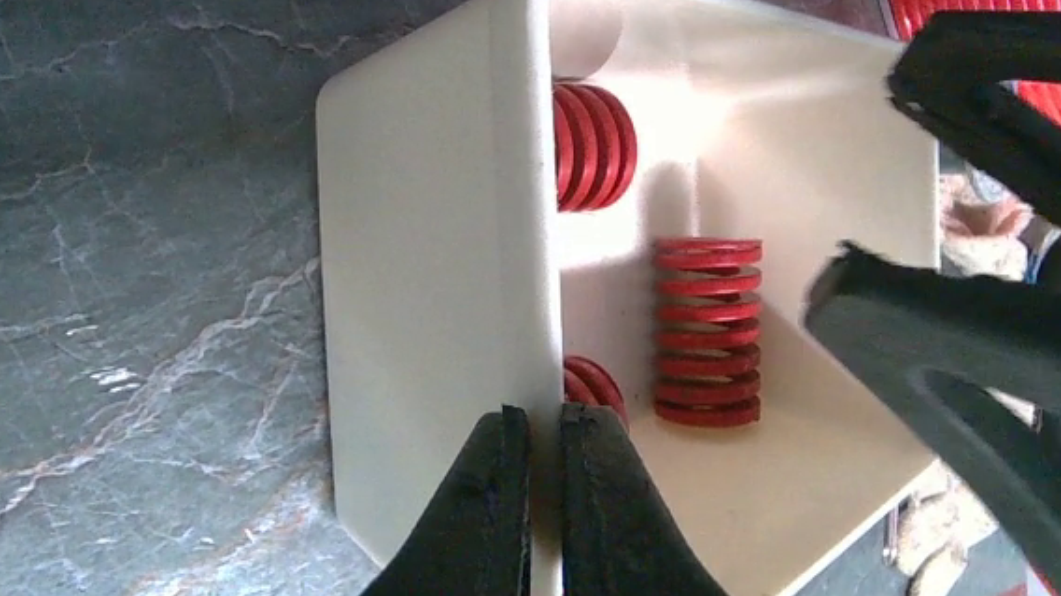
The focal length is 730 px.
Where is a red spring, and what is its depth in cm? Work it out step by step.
Pixel: (707, 279)
Endpoints: (705, 424), (708, 240)
Size in pixels = √((708 - 705)² + (424 - 240)²) = 184 px
True size ≈ 5.1 cm
Distance = focal length · true size / size in pixels = 730 · 5.1 / 184 = 20.2 cm
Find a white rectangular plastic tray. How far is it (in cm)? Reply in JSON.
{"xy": [462, 284], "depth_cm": 10.1}
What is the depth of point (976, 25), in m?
0.120
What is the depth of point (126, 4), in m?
0.123
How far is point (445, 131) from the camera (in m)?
0.103
